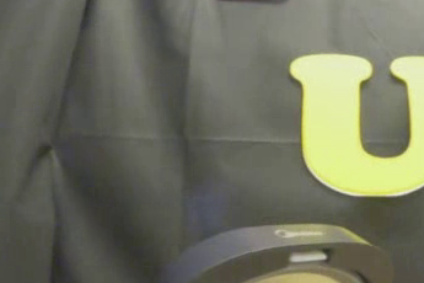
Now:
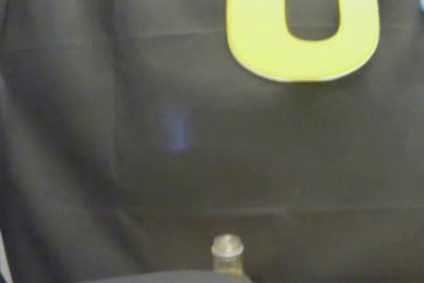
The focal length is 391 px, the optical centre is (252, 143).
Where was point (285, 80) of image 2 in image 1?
[358, 195]
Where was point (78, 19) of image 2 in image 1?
[145, 109]
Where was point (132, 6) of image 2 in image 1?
[204, 103]
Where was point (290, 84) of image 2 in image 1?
[362, 198]
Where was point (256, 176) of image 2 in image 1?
hidden
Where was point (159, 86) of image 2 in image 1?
[231, 190]
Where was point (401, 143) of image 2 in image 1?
out of view
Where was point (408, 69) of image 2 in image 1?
out of view
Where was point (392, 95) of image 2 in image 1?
out of view
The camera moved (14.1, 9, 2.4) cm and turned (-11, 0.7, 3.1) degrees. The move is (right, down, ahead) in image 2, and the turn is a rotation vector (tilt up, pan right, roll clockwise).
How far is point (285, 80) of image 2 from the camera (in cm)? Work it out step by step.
In image 1: (358, 195)
Lens distortion: too large to triangulate
Depth by eye ≈ 74.4 cm
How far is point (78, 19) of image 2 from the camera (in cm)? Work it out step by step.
In image 1: (145, 109)
Lens distortion: too large to triangulate
Depth by eye ≈ 80.0 cm
